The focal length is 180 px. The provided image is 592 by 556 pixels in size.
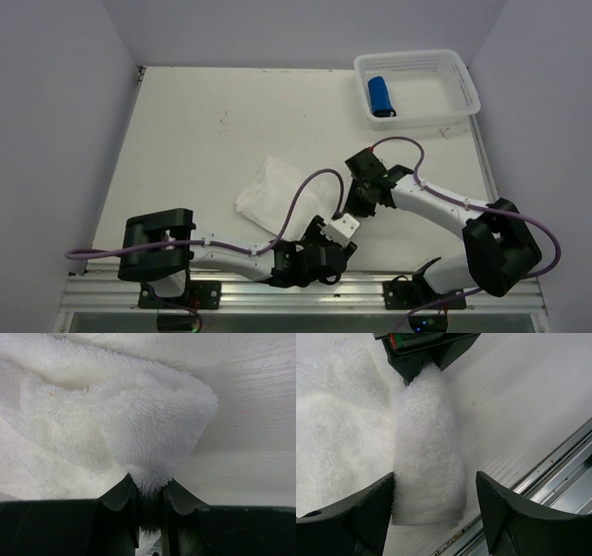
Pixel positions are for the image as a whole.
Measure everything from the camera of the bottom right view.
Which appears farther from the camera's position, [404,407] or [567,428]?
[567,428]

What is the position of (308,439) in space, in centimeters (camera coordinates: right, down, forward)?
(-16.1, -0.8, 20.7)

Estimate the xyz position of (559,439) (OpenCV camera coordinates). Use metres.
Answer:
(0.123, -0.007, 0.195)

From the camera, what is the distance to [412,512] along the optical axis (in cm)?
14.2

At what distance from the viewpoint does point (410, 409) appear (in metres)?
0.15

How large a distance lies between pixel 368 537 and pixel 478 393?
175mm

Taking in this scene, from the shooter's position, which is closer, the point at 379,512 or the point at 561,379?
the point at 379,512

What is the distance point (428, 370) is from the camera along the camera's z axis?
143 mm

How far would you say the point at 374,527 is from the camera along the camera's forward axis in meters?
0.10

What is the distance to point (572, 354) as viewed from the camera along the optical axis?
20.9 centimetres

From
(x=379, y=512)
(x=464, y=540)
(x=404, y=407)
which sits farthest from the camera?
(x=464, y=540)

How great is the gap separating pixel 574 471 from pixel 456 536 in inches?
5.56

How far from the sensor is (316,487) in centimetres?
19.8

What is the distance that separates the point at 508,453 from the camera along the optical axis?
196 millimetres

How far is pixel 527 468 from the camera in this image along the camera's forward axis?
19.2 centimetres

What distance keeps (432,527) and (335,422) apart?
0.16 metres

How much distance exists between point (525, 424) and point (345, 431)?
20.4cm
